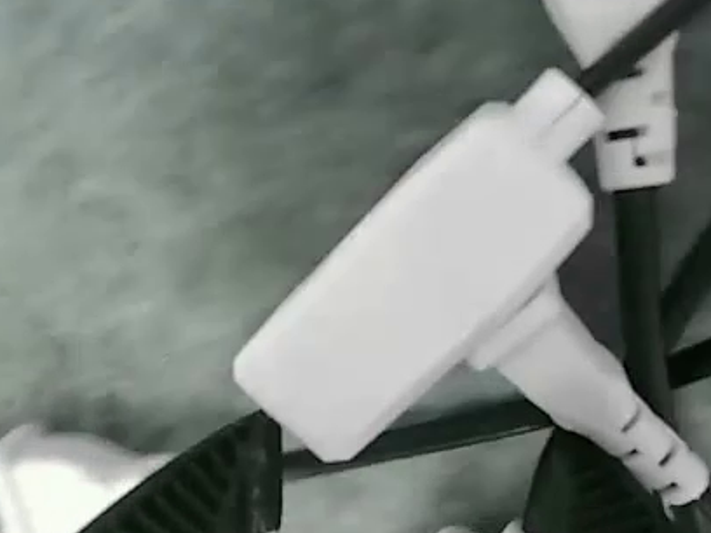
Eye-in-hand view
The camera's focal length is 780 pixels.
Can you tell if the point at <293, 458> is closer to the camera than the point at <645, 432>? Return a boolean. -> False
How far off is the point at <438, 425> from whoever took this picture in centimetres? Roughly is fine. Number only. -> 14
In this picture, how far from the camera is the point at <246, 438> in centimetres? Roughly is fine. Number only. -> 12
Please report the distance between the lens and the point at <372, 72>. Use centimetres. Roughly is fine. Number only. -> 12
How far into the scene is the point at <598, 530>, counting from the camera in centimetres? Roughly is fine. Number only. -> 10
